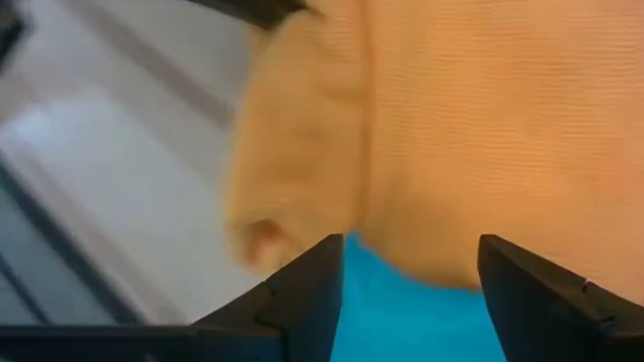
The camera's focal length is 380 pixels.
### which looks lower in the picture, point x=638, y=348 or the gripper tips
Point x=638, y=348.

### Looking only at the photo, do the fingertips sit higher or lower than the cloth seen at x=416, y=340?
Higher.

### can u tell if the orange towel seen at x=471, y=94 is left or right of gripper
Right.

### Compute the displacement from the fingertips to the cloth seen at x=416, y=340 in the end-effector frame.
Right: 8 mm / down: 64 mm / forward: 32 mm.

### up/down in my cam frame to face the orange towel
Up.

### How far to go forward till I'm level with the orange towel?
About 62 mm.

